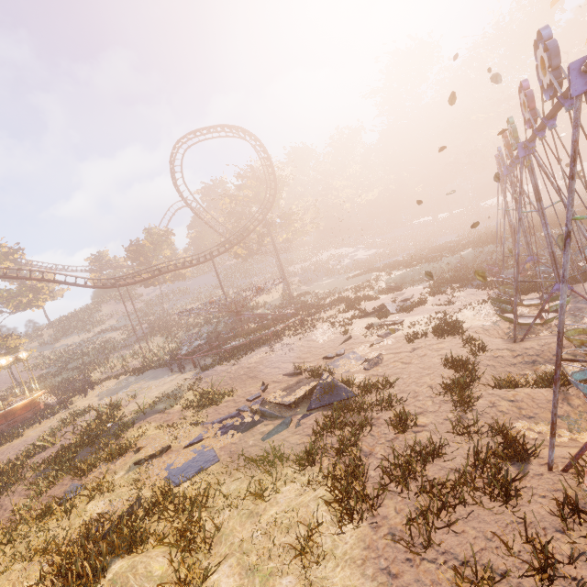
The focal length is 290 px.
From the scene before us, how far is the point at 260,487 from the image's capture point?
7211 millimetres

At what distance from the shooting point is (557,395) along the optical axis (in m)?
4.88

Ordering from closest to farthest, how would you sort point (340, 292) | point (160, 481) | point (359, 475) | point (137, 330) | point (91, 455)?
point (359, 475) → point (160, 481) → point (91, 455) → point (340, 292) → point (137, 330)

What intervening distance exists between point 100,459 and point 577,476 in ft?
44.7

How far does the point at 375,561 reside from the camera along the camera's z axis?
15.4 feet

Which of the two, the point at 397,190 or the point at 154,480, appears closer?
the point at 154,480

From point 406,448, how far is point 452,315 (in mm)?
10385

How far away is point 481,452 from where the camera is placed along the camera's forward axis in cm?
585

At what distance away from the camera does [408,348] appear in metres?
12.6

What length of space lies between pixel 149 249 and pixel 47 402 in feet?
99.7

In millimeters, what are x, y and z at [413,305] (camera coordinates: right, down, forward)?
(7589, 785, 18609)

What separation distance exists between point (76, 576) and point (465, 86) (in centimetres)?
7960

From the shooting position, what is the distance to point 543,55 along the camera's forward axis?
5.11 metres

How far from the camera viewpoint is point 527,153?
873 centimetres

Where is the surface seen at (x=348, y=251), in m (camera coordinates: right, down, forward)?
(12.58, -9.46, 66.56)

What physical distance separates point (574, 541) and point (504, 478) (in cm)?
103

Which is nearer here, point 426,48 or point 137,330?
point 137,330

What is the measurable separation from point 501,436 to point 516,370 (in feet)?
12.7

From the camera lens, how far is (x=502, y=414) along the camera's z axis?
717 cm

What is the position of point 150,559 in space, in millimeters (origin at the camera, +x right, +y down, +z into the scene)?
(-2876, 5372, 5918)

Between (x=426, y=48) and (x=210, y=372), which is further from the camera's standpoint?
(x=426, y=48)

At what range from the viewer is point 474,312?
14.5 m

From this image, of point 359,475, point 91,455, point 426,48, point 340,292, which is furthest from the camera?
point 426,48
